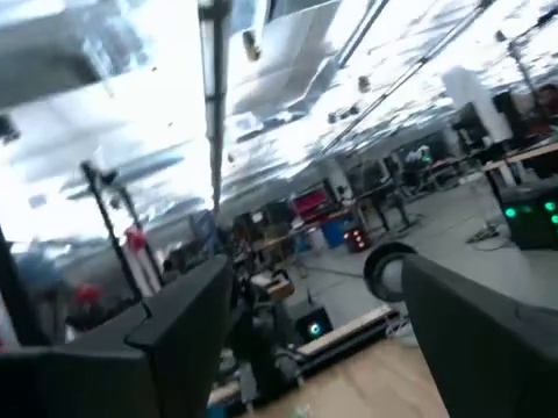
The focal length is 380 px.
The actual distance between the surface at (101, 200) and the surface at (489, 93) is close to 11ft.
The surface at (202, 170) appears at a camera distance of 16ft.
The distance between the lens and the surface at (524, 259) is 10ft.
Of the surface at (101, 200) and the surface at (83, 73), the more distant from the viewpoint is the surface at (83, 73).
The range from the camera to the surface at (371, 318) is 3ft.
